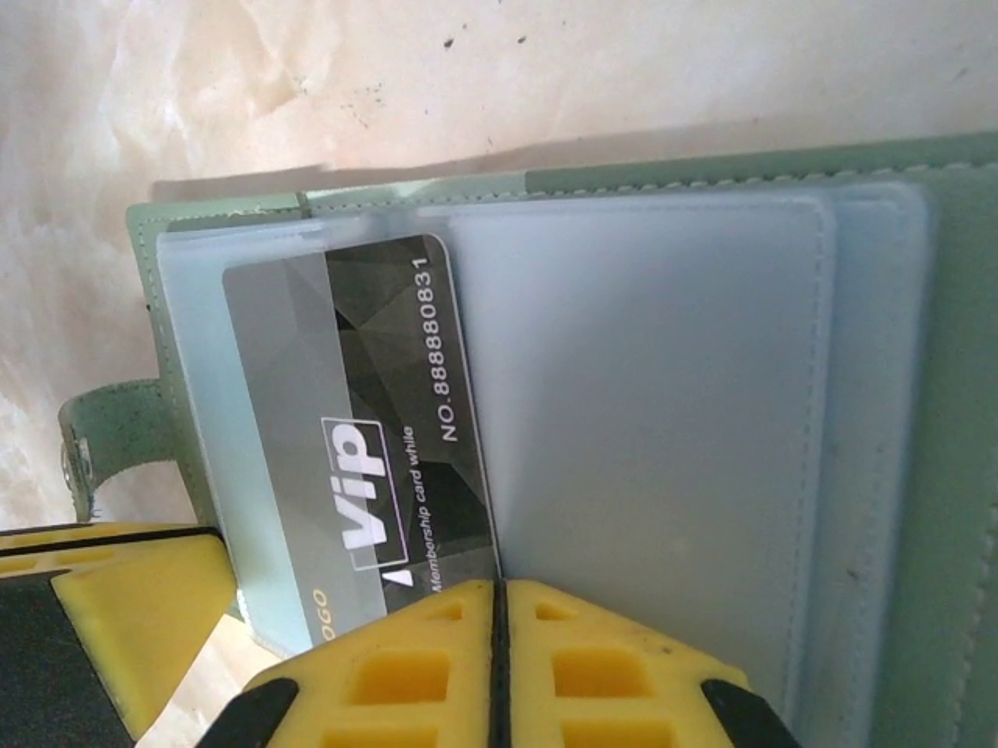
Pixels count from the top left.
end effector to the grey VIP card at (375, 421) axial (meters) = 0.02
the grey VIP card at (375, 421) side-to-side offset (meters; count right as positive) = -0.02
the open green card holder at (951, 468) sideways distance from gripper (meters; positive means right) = +0.05
